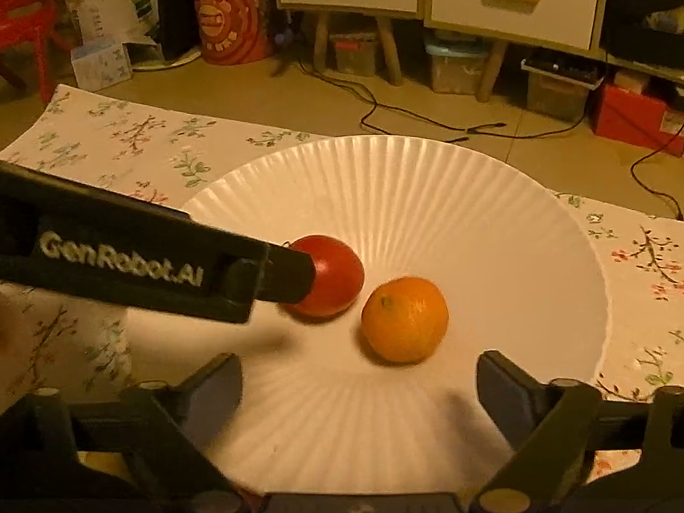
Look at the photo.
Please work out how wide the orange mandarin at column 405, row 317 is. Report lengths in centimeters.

3.8 centimeters

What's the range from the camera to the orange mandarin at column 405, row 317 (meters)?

0.205 meters

